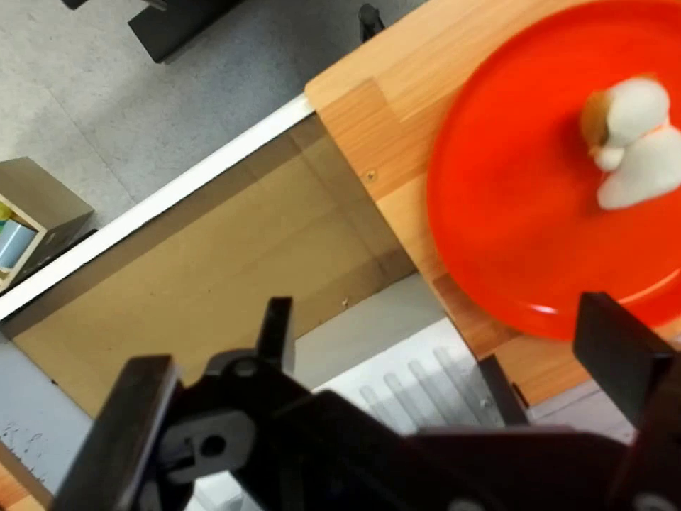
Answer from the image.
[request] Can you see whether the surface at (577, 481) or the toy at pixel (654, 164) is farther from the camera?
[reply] It would be the toy at pixel (654, 164).
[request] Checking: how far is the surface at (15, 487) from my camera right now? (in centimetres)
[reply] I'd estimate 37.4 centimetres.
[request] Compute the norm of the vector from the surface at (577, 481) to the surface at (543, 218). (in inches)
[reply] Approximately 9.2 inches.
